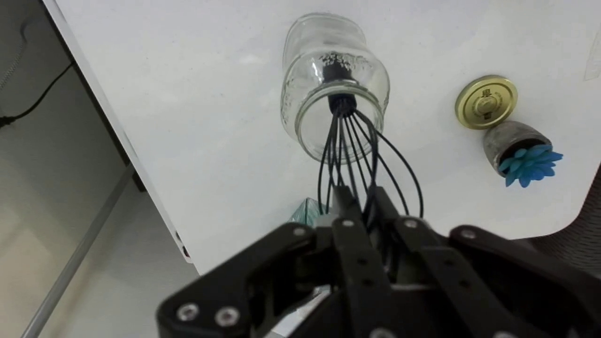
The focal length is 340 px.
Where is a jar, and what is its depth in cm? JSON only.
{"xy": [295, 89], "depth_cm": 25.5}
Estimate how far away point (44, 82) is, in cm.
86.3
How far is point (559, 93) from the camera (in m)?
0.40
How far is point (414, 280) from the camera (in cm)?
10.8
